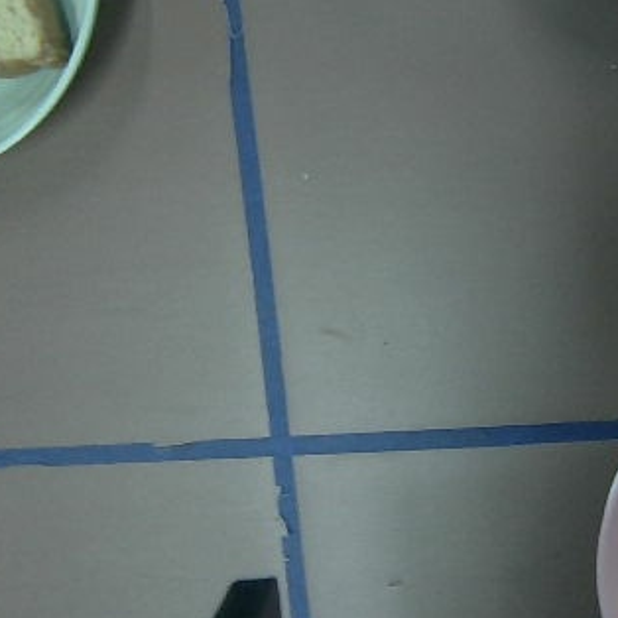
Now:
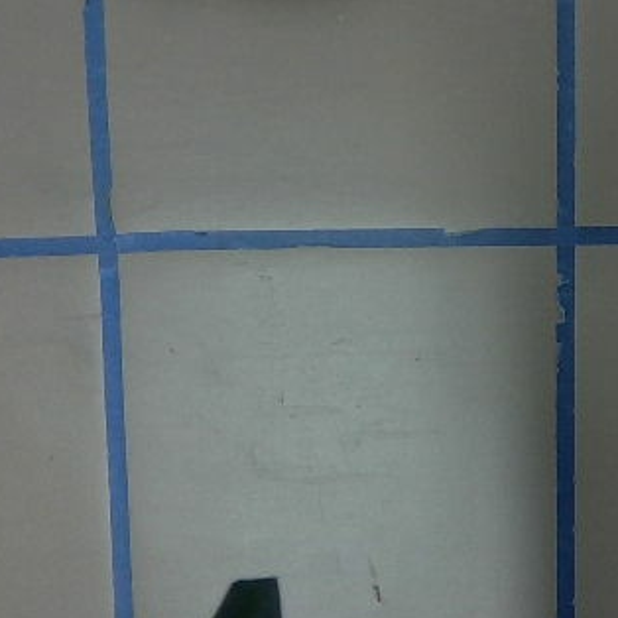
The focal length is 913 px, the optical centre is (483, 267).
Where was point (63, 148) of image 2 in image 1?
out of view
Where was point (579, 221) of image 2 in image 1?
[294, 430]
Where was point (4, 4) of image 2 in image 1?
out of view
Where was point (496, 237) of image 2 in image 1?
[209, 450]
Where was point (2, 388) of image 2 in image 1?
out of view
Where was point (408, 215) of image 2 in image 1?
[115, 431]
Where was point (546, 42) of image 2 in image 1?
[238, 245]
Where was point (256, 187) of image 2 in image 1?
out of view
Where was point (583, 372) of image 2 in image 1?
[314, 587]
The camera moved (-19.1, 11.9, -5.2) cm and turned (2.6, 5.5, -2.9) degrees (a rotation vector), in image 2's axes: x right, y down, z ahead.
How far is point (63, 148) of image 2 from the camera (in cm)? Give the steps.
In image 1: out of view, so can't triangulate
Depth ≈ 47.7 cm
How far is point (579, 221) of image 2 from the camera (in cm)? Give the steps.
In image 1: (294, 430)
Lens distortion: small
Corrected for the turn = (294, 430) rotated by (-2.6, -5.5, 2.9) degrees = (189, 465)
Shift in x = 189 - 579 = -390 px
Pixels from centre = 189 - 483 = -294 px
Depth = (focal length × move right - pixels from centre × move ahead) / shift = (913 × (-19.1) - (-294) × (-5.2)) / (-390) = (-17438.3 - 1528.8) / (-390) = -18967.1 / (-390) = 48.6 cm
